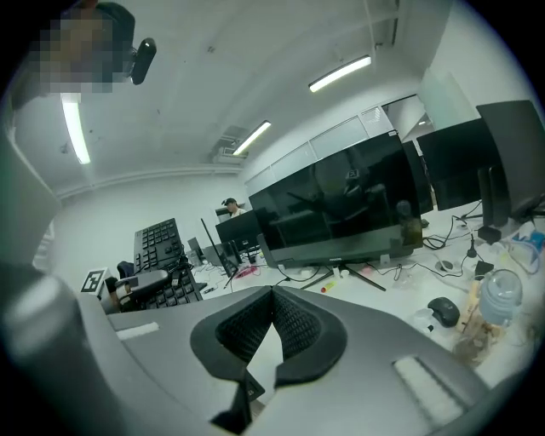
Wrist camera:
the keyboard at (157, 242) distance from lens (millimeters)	264
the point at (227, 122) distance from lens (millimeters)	2681
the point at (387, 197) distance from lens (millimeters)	309
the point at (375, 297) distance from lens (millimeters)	313
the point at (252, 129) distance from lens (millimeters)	3330
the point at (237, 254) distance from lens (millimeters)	1168
